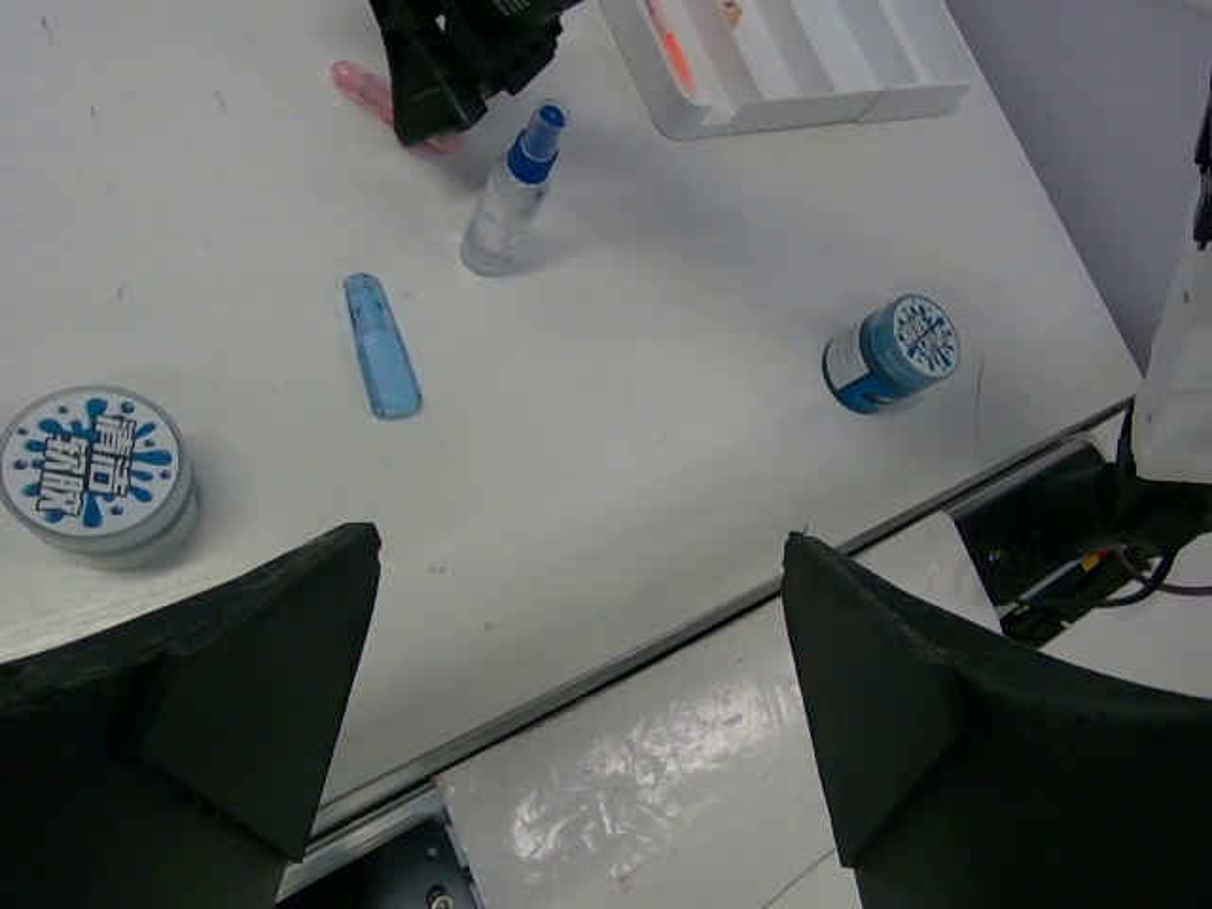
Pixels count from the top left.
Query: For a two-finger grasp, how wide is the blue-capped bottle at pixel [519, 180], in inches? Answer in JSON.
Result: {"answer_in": 1.2}
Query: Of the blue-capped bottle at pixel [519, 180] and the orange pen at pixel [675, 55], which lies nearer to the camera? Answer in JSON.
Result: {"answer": "blue-capped bottle"}
